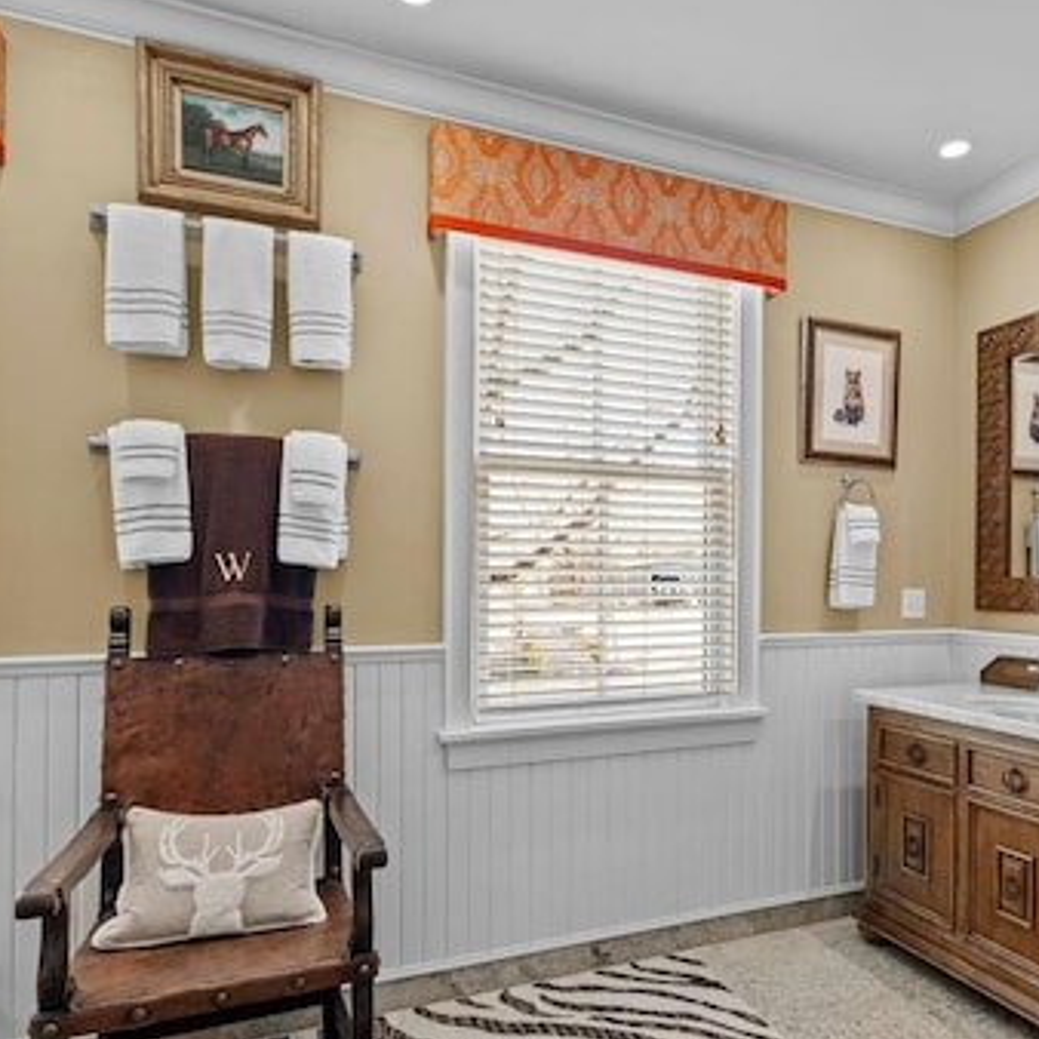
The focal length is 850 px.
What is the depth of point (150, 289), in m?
2.197
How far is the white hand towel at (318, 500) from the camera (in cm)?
235.7
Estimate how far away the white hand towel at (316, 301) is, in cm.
237.3
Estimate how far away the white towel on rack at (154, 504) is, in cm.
219.3
